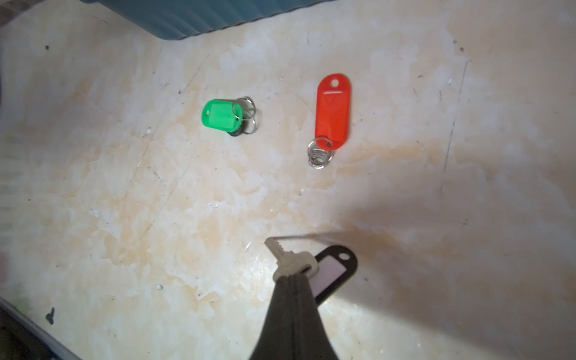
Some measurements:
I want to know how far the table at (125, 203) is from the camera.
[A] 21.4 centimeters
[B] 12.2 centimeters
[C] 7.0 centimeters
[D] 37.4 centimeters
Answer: A
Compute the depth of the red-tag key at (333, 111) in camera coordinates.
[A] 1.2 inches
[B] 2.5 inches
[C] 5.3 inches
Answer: C
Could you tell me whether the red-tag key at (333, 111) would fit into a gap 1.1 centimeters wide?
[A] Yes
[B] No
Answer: B
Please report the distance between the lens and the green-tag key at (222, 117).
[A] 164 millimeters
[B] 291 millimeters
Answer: A
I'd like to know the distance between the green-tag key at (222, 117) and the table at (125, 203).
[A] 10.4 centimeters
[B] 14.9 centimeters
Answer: B
